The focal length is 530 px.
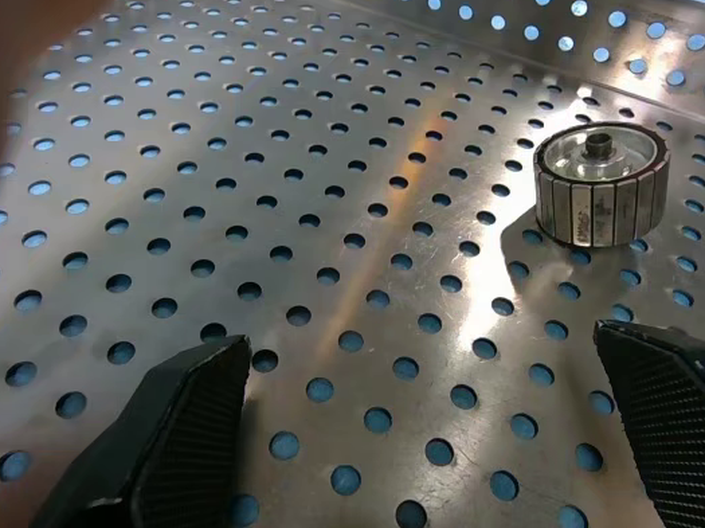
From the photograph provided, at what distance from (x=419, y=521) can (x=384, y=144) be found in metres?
0.128

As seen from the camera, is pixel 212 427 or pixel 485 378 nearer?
pixel 212 427

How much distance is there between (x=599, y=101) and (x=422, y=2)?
92 millimetres

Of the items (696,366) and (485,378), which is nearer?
(696,366)

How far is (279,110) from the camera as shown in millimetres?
198

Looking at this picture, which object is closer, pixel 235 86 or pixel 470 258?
pixel 470 258

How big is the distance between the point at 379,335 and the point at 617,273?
7.5cm

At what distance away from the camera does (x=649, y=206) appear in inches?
5.66

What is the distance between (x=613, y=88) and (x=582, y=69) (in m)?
0.015

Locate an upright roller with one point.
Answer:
(602, 183)

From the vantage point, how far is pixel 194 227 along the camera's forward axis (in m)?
0.156

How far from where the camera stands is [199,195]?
0.543ft

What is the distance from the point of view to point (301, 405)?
12.0 cm

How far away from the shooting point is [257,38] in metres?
0.236

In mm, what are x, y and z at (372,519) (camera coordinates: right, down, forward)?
(4, 52, 105)

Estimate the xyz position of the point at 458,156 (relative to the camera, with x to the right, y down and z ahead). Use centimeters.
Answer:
(3.7, -3.8, 18.6)

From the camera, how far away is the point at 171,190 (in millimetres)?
167

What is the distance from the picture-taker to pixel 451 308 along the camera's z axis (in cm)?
14.1
